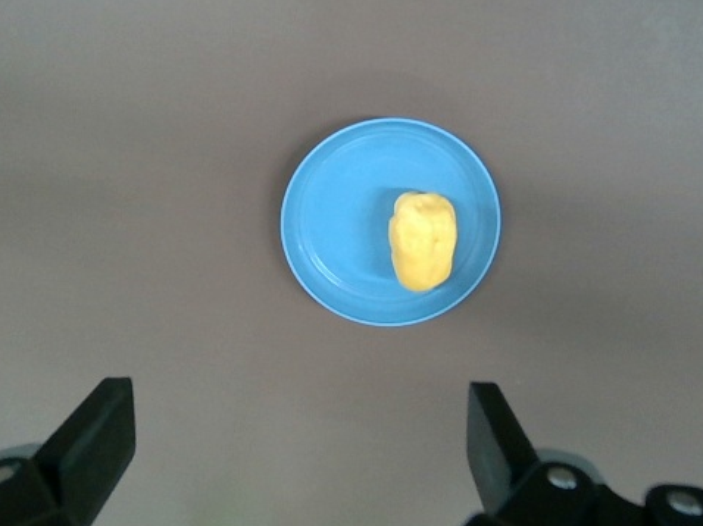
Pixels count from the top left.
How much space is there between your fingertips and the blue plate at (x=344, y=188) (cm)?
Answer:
Approximately 36.3 centimeters.
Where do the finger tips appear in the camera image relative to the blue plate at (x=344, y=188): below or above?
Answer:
Below.
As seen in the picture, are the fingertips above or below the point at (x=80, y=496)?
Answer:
Above.
